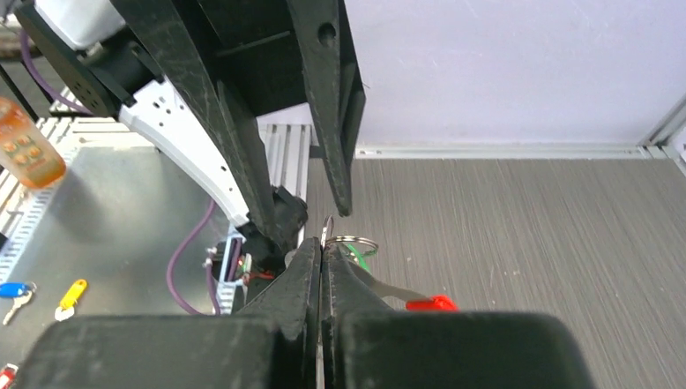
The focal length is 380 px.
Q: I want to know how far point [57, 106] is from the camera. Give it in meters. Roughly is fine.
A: Approximately 0.83 meters.
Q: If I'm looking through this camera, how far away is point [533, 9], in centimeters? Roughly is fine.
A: About 61 centimeters.
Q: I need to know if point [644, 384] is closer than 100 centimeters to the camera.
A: Yes.
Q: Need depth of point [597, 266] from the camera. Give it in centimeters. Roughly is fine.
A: Depth: 60 centimeters.
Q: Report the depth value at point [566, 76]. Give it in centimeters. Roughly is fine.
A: Close to 70 centimeters.
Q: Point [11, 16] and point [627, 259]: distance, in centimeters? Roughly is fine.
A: Best guess: 99 centimeters.
